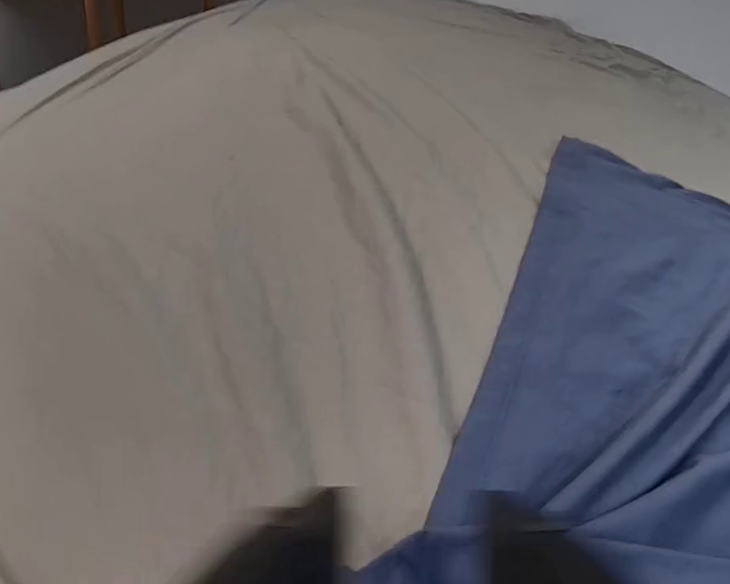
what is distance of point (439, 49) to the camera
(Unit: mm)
approximately 706 mm

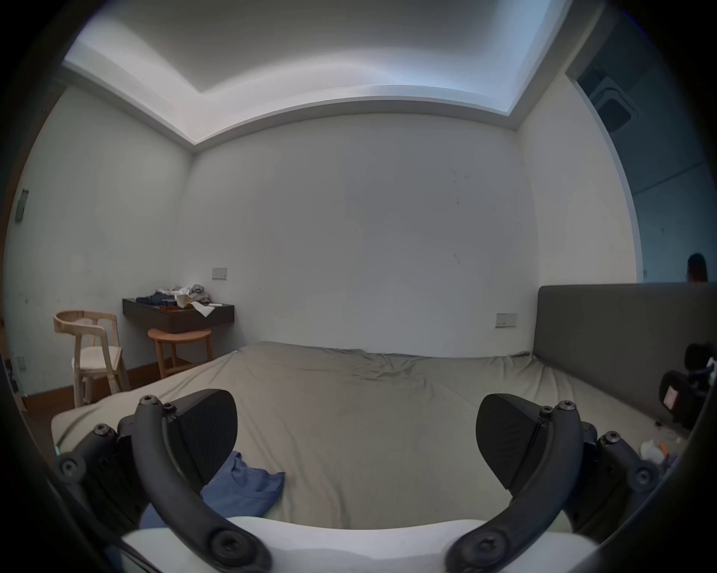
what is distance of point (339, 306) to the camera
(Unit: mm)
approximately 1390 mm

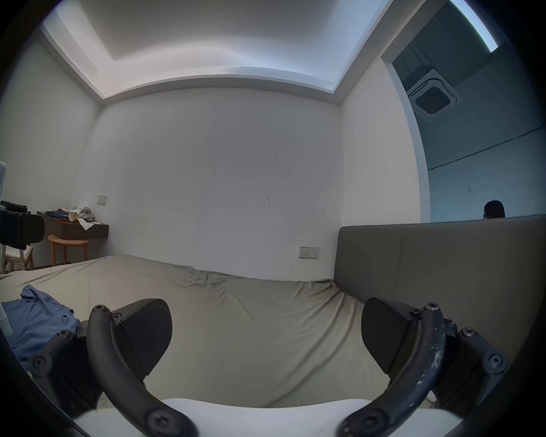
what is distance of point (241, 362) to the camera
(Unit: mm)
approximately 388 mm

